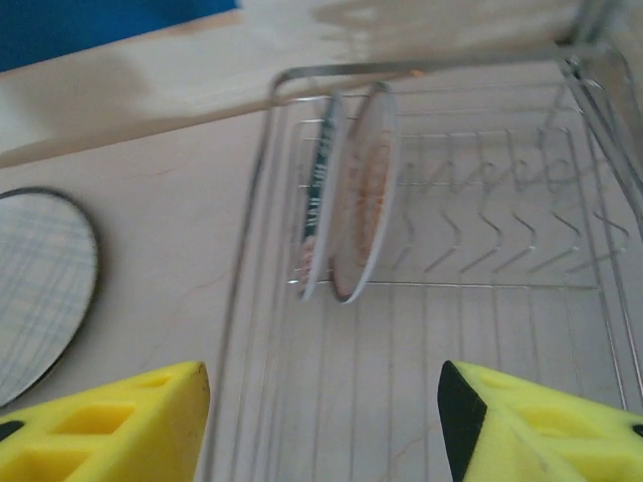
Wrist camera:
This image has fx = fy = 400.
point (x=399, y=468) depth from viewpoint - 329 millimeters
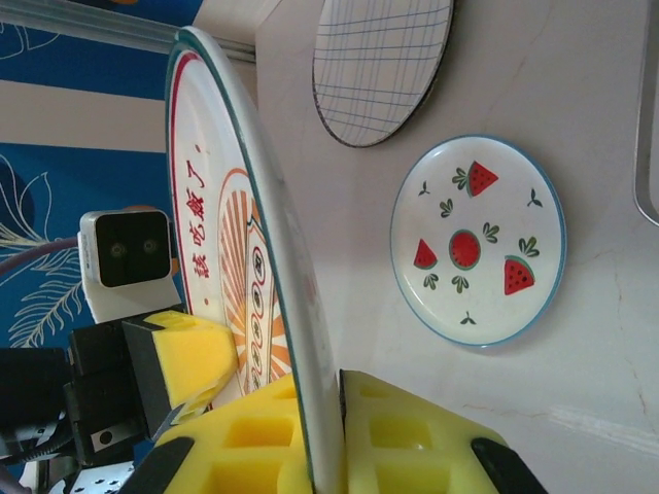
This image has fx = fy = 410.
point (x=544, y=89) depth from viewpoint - 340 millimeters
